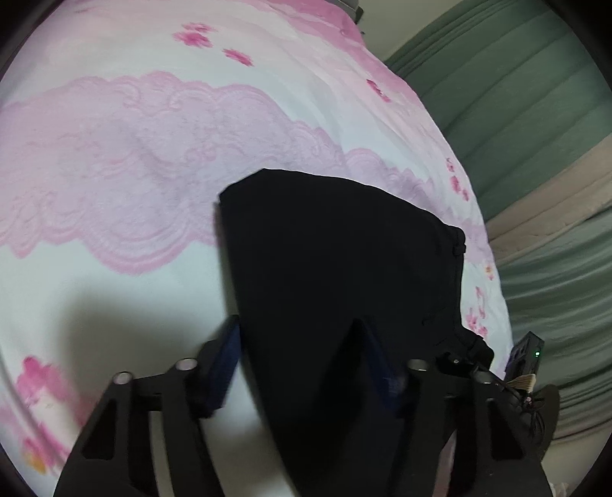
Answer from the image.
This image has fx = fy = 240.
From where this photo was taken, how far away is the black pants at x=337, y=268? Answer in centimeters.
13.1 centimeters.
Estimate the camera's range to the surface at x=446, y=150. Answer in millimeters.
497 millimeters.
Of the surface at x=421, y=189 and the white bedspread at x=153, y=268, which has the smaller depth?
The white bedspread at x=153, y=268.
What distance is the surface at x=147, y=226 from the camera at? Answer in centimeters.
10.2 centimeters.
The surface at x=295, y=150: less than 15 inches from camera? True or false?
True.
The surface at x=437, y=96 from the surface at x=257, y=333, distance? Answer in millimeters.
1790 millimeters.
